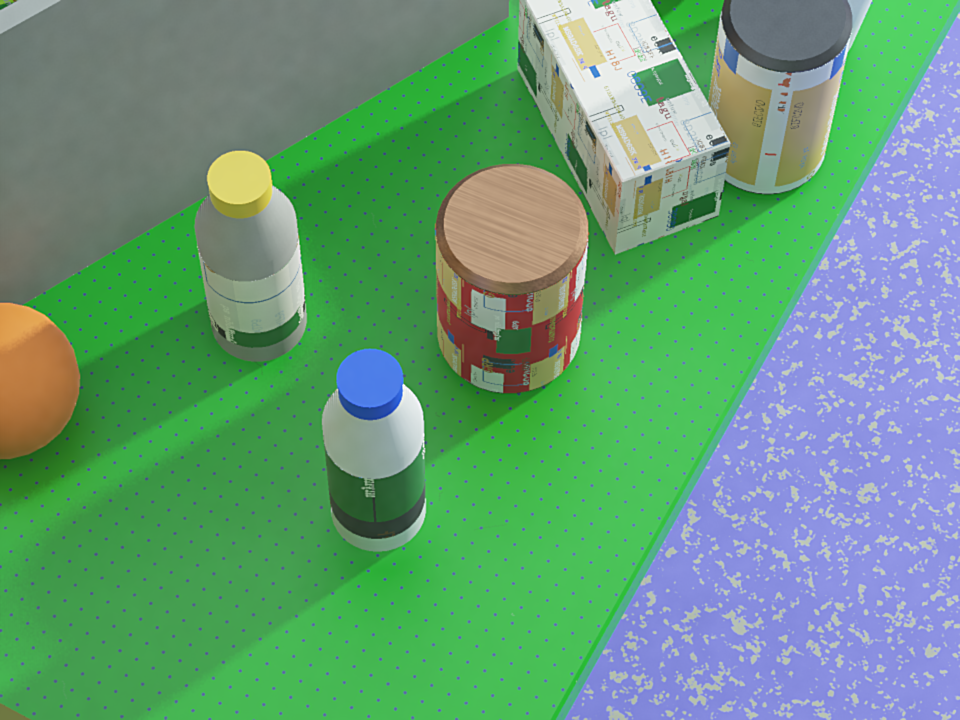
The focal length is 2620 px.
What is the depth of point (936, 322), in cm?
229.9
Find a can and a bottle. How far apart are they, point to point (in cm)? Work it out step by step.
Can: pixel (510, 277), depth ≈ 125.2 cm
Bottle: pixel (250, 260), depth ≈ 126.9 cm
Offset across the image ≈ 12.6 cm
Depth offset = 126.9 - 125.2 = 1.7 cm
Straight-line distance = √(offset across the image² + depth offset²) = √(12.6² + 1.7²) = 12.7 cm
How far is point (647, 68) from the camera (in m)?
1.356
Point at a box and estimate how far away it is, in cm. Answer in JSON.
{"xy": [624, 115], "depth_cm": 134.2}
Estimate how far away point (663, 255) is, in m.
1.387
